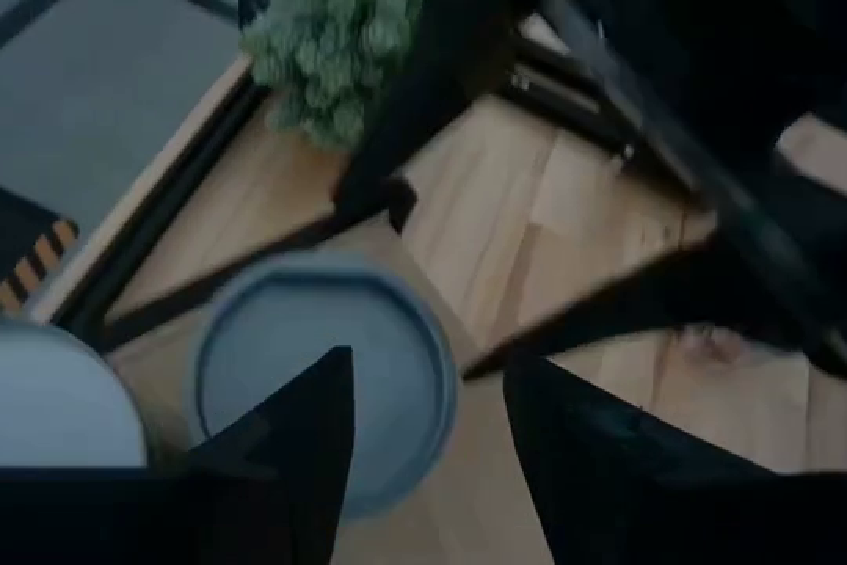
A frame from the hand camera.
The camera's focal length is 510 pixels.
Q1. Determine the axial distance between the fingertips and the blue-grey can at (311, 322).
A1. 2 centimetres in the pointing direction.

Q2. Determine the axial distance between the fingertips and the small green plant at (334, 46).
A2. 24 centimetres in the pointing direction.

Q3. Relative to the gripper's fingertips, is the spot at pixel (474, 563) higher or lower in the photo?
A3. In the photo, the spot at pixel (474, 563) appears lower than the gripper's fingertips.

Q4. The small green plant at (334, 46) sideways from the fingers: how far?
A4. I'd say 5 centimetres left.

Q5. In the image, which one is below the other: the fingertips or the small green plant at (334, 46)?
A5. The fingertips appear below the small green plant at (334, 46) in the image.

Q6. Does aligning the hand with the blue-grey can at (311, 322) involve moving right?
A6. nope

